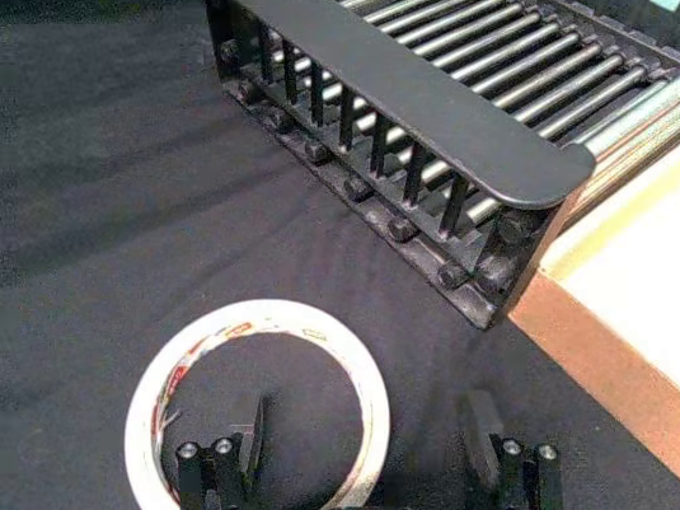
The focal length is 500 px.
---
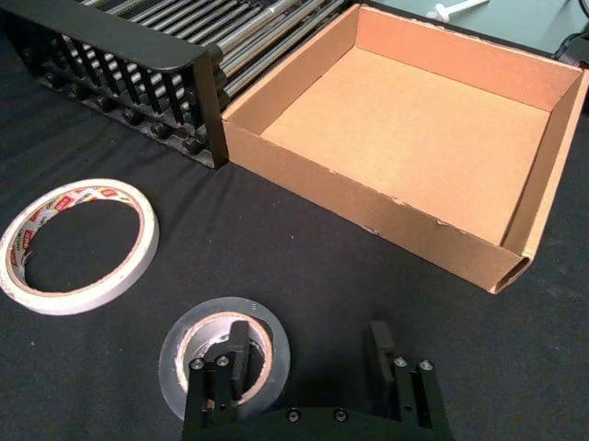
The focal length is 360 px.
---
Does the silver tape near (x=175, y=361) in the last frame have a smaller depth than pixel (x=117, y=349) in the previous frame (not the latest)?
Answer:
Yep
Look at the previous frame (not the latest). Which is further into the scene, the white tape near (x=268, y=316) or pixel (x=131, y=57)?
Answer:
Pixel (x=131, y=57)
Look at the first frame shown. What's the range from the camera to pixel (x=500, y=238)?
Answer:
17.7 cm
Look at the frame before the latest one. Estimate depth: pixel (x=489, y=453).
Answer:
15.6 cm
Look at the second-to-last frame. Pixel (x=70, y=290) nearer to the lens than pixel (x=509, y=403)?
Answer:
Nope
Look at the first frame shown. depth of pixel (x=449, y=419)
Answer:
18.6 cm
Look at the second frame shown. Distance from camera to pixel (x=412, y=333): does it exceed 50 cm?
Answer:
Nope
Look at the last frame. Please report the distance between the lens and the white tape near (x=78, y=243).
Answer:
22.6 cm
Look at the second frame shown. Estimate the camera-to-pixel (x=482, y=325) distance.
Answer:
19.5 cm
